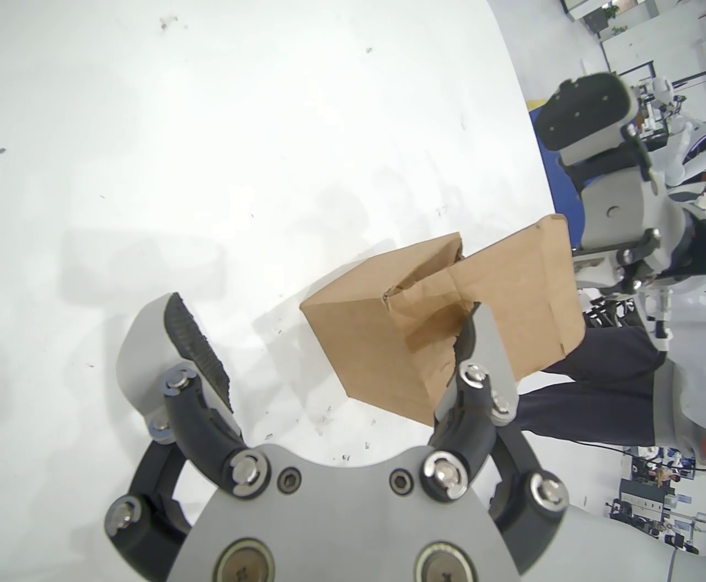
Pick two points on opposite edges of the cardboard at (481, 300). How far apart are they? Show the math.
Physical span ≈ 15.0 cm
Endpoints: (336, 373), (571, 256)
Apparent span = √((571 − 336)² + (373 − 256)²) = 263 px
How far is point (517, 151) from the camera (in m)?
0.436
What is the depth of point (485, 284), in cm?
12.0
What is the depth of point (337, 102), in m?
0.209
